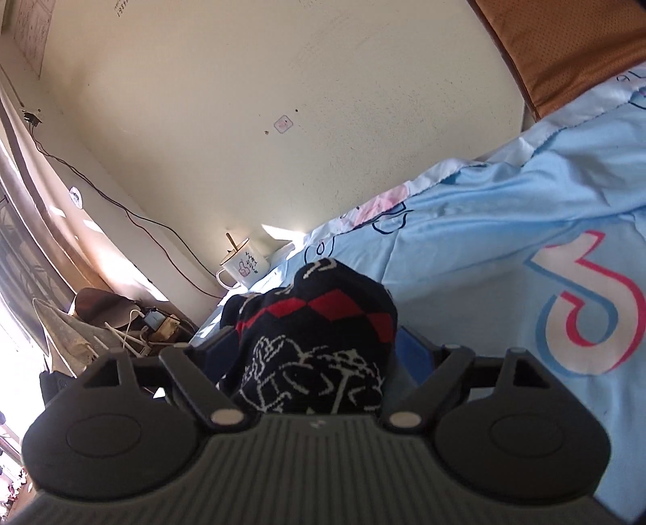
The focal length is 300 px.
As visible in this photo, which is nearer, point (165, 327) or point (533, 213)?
point (533, 213)

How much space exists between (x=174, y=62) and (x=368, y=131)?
388mm

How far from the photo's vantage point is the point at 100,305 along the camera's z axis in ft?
2.286

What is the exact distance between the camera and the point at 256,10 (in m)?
0.333

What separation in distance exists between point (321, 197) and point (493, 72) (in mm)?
356

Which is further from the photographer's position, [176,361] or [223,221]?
[223,221]

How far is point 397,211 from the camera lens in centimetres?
38.5

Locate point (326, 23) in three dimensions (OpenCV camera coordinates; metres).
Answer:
(0.015, -0.328, 0.323)

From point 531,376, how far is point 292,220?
1.788 ft

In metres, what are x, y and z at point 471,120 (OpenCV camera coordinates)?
(0.217, -0.192, 0.345)

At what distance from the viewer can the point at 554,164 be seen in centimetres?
18.0

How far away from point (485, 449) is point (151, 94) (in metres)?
0.698

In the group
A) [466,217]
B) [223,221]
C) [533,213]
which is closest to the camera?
[533,213]

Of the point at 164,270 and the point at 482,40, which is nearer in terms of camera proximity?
the point at 482,40

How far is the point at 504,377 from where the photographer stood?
2.58 inches

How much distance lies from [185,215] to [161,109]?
0.278 meters

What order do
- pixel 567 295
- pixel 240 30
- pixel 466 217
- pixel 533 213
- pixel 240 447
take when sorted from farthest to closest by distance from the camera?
1. pixel 240 30
2. pixel 466 217
3. pixel 533 213
4. pixel 567 295
5. pixel 240 447

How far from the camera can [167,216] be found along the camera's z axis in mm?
730

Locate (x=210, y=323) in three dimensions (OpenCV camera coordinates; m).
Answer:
(-0.227, 0.140, 0.610)

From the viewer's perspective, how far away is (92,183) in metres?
0.661

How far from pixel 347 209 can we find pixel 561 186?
382mm

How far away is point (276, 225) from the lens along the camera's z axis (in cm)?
61.4

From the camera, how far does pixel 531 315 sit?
0.469 ft
